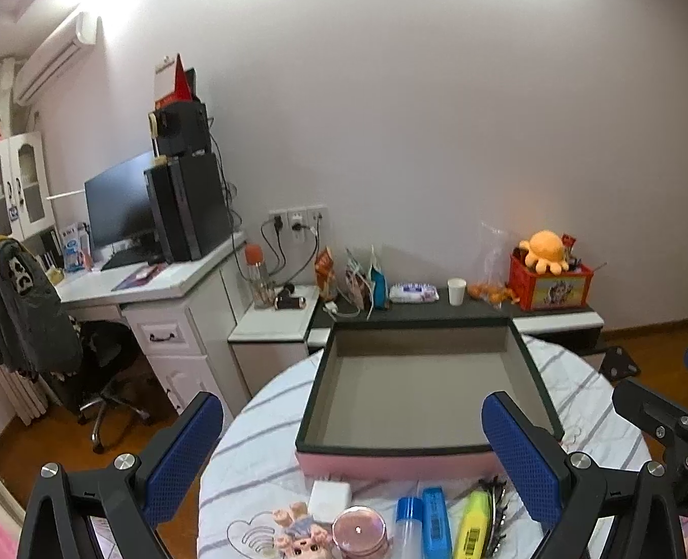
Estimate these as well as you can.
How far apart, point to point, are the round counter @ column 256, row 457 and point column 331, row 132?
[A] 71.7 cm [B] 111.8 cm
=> [B] 111.8 cm
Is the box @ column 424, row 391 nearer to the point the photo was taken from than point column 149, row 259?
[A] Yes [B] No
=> [A] Yes
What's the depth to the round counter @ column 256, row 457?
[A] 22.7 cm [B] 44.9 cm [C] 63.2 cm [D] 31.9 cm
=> [D] 31.9 cm
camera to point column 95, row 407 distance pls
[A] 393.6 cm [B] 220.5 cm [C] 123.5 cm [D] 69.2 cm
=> [C] 123.5 cm
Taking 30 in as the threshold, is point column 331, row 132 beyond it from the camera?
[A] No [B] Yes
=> [B] Yes
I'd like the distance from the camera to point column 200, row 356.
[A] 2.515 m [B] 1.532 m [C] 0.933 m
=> [C] 0.933 m
